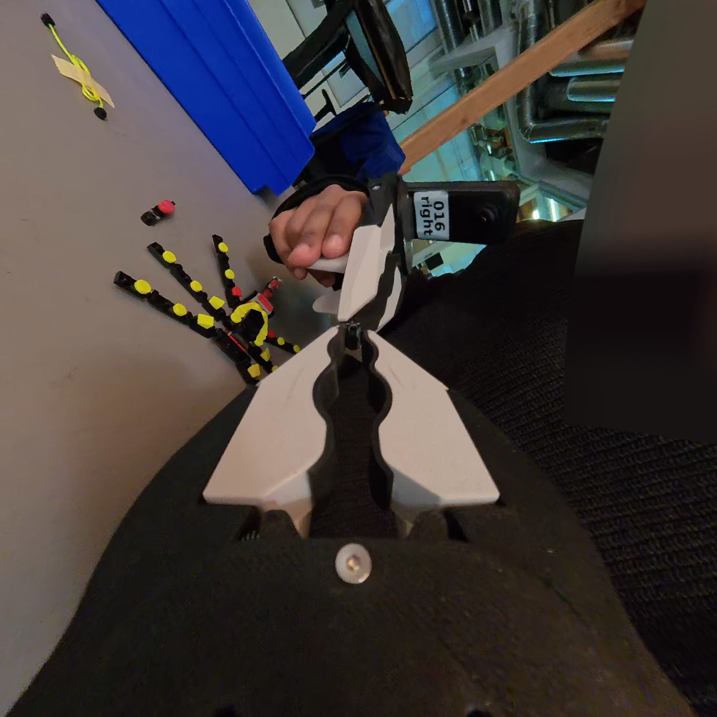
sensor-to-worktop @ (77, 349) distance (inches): 5.5
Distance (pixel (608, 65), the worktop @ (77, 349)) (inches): 128.1
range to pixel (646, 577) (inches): 5.6
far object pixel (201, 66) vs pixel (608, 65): pixel (608, 65)
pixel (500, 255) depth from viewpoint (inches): 11.6
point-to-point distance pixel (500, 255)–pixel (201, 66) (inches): 14.2
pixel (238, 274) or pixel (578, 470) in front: pixel (578, 470)
